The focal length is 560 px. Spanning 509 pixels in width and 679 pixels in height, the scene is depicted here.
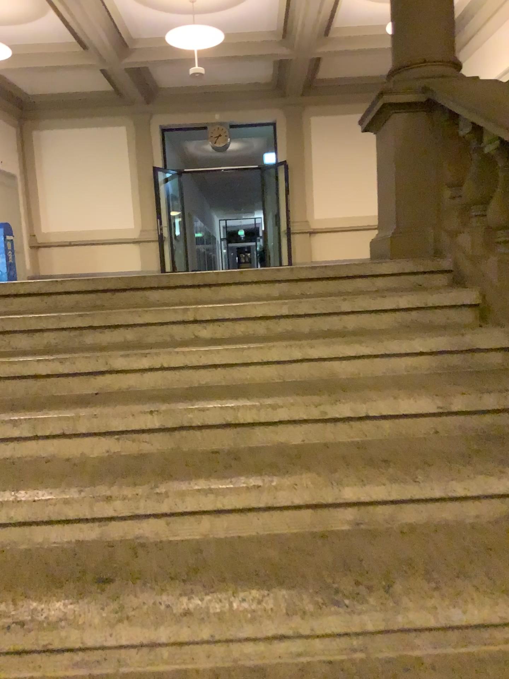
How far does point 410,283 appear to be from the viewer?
9.06 feet

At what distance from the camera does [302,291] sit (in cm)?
277

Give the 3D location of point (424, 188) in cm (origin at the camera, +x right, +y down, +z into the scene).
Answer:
(95, -80, 315)

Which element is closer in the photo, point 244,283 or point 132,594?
point 132,594

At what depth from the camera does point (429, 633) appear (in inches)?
50.4

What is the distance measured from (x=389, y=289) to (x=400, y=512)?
4.43 ft

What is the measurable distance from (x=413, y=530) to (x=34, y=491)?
1098mm

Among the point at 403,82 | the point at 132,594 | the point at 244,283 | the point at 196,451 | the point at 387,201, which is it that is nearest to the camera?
the point at 132,594

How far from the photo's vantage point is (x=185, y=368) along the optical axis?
2232 mm

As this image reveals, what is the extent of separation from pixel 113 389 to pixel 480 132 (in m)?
2.08

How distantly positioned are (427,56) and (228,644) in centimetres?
311

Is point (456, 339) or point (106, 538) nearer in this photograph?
point (106, 538)

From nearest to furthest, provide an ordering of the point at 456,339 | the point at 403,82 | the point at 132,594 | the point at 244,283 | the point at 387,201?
1. the point at 132,594
2. the point at 456,339
3. the point at 244,283
4. the point at 403,82
5. the point at 387,201

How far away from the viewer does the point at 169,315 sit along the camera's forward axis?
101 inches

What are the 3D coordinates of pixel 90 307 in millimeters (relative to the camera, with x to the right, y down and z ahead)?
(-789, -118, 2723)

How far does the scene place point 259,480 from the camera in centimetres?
164

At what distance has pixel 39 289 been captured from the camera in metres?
2.94

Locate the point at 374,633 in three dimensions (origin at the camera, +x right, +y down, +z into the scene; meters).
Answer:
(0.27, 0.69, 1.28)

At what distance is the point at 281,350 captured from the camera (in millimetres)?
2330

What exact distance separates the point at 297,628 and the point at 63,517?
2.43 ft

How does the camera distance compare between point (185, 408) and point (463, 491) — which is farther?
point (185, 408)

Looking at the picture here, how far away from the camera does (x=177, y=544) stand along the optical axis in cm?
158

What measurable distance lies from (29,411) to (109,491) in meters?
0.61
